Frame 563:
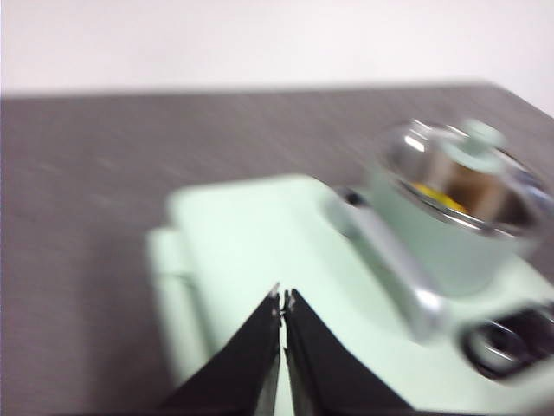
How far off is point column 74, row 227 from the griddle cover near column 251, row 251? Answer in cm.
22.4 cm.
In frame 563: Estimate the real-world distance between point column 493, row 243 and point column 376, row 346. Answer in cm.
13.8 cm.
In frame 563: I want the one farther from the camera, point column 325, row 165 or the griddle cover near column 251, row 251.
Point column 325, row 165.
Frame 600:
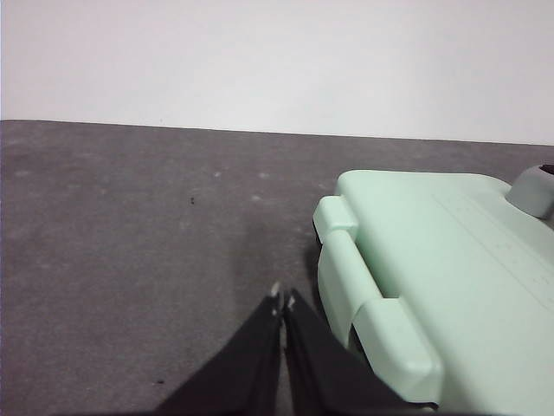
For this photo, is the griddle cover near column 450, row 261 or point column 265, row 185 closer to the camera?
The griddle cover near column 450, row 261.
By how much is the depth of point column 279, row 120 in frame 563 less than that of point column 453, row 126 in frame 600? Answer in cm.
10.2 cm.
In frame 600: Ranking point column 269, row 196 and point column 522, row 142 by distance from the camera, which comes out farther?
Point column 522, row 142.
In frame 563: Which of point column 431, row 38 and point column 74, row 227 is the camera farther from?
Point column 431, row 38.
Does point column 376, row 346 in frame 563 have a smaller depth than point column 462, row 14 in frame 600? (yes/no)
Yes.
